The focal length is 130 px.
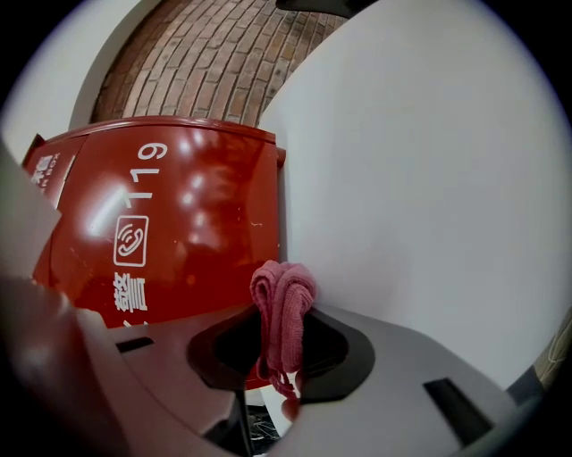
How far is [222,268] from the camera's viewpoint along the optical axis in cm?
11.6

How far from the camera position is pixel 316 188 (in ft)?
0.43

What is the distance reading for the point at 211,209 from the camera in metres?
0.12

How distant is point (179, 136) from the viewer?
11.4 centimetres

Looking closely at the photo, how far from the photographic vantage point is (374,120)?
2.85 inches

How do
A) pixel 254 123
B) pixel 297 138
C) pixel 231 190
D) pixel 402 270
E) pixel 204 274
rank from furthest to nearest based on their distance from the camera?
pixel 254 123 > pixel 297 138 > pixel 231 190 > pixel 204 274 > pixel 402 270

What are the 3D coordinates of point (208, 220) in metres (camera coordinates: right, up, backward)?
(-0.071, 0.013, -0.118)

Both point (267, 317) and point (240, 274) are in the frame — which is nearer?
point (267, 317)

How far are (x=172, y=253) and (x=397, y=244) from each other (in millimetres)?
170

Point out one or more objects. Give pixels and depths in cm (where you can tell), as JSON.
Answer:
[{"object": "white wall", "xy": [420, 178]}, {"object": "pink cloth", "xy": [283, 299], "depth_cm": 8.9}]

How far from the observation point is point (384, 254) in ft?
0.24

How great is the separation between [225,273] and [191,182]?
0.319ft

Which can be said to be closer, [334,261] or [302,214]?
[334,261]

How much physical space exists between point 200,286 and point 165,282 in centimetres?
3.2

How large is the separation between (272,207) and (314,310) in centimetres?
11.0

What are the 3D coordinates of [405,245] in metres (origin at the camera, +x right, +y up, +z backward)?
(0.071, -0.007, -0.063)

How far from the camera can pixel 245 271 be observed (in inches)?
4.89

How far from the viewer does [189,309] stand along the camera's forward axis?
96 mm
